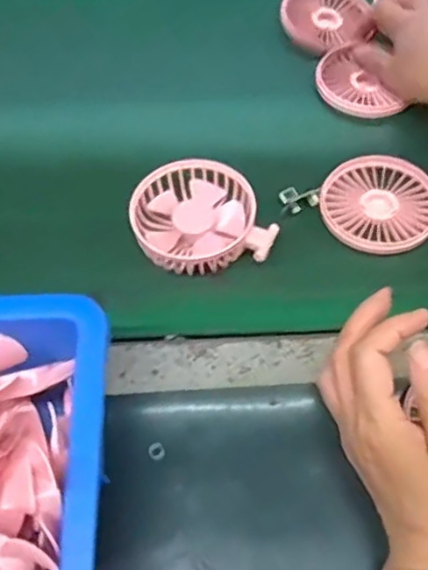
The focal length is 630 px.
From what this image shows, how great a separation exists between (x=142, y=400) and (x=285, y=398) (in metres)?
0.09

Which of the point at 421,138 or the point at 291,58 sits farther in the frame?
the point at 291,58

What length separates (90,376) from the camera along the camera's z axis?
33.5 cm

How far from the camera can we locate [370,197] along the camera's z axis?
478 mm

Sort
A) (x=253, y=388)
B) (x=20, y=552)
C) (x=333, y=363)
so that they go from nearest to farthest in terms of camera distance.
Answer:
(x=20, y=552) → (x=333, y=363) → (x=253, y=388)

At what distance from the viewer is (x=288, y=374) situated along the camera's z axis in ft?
1.34

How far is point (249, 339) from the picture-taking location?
42.4 centimetres

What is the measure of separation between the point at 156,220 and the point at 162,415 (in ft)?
0.49

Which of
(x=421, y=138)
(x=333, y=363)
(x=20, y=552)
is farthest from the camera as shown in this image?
(x=421, y=138)

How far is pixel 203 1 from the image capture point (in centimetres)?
63.4

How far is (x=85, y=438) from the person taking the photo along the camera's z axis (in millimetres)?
321

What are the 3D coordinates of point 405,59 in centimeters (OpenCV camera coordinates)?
(15.7, -18.6, 51.4)

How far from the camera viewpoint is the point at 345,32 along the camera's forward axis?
611 mm

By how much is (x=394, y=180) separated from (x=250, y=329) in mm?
173

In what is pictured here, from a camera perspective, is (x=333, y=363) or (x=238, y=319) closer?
(x=333, y=363)

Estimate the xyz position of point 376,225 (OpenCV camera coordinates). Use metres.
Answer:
(0.121, -0.044, 0.465)

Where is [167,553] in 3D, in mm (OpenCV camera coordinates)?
(-27, 159, 366)

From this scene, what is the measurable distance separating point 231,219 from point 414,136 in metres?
0.18

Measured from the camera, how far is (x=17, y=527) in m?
0.32

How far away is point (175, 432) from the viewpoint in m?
0.39

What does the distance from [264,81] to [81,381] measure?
375 millimetres

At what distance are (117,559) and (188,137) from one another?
36.6 cm

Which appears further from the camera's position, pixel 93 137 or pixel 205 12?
pixel 205 12
